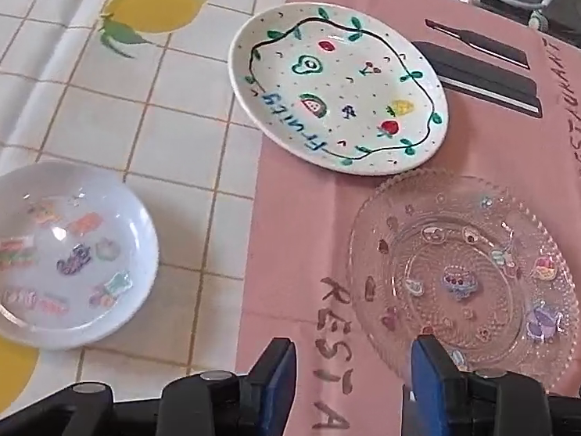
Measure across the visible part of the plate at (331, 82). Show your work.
True size ≈ 14.1 cm
Opposite edges: (235, 36), (442, 140)
Apparent size = √((442 - 235)² + (140 - 36)²) = 232 px
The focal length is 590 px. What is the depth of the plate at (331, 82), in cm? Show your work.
Distance = focal length · true size / apparent size = 590 · 14.1 / 232 = 35.9 cm
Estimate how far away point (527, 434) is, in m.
0.079
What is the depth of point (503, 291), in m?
0.326
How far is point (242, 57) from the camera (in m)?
0.332
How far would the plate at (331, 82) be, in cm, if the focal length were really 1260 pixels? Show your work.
Distance = focal length · true size / apparent size = 1260 · 14.1 / 232 = 76.6 cm
